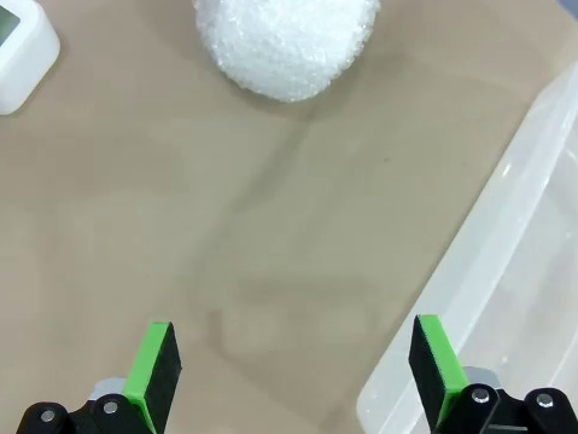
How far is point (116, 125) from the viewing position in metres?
0.26

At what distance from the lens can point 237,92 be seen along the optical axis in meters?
0.27

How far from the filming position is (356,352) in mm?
266

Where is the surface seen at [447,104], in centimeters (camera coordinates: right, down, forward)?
(11.4, -8.1, 29.7)

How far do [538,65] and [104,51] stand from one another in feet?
1.12

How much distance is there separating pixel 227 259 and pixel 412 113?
0.522ft

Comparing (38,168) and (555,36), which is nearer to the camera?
(38,168)

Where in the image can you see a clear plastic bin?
(553, 306)

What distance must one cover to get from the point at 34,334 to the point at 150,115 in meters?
0.16

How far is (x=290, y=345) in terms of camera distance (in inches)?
10.26

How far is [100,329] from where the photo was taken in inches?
9.58

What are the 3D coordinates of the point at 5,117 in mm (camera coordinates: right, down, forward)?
(-190, -65, 246)

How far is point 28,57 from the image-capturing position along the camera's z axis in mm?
223

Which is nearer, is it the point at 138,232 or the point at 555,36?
the point at 138,232

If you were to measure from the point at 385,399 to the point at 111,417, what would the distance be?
6.37 inches

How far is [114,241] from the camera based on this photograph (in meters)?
0.25

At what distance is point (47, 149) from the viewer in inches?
9.82
